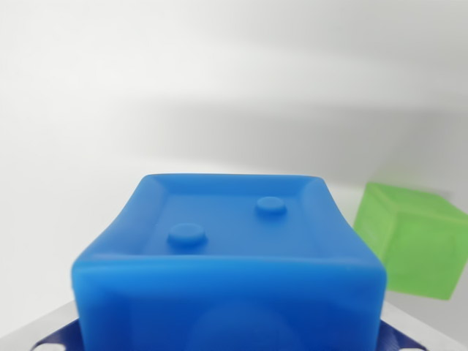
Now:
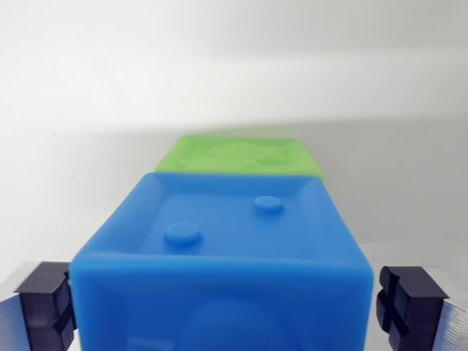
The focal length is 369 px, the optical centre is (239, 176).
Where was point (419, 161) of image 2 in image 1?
out of view
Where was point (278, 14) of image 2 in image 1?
[448, 125]
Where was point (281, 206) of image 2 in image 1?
moved
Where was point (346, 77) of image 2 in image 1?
out of view
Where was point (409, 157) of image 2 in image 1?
out of view
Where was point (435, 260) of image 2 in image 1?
out of view
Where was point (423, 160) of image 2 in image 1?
out of view
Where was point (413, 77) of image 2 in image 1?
out of view
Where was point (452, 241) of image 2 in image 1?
out of view
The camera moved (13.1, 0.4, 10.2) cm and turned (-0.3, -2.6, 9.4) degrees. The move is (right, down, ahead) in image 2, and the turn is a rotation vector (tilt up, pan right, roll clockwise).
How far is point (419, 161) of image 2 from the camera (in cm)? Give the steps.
Match in image 1: out of view, so can't triangulate
Depth by eye ≈ 16.3 cm
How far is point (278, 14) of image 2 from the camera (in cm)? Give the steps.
Match in image 1: (448, 125)
Lens distortion: small
Without the rotation = (448, 125) rotated by (0.3, 2.6, -9.4) degrees = (459, 86)
Disparity in x = 459 - 278 = 181 px
Pixels from centre = 459 - 239 = 220 px
Depth = (focal length * move right - pixels from centre * move ahead) / disparity = (369 * 13.1 - 220 * 10.2) / 181 = (4833.9 - 2244) / 181 = 2589.9 / 181 = 14.3 cm
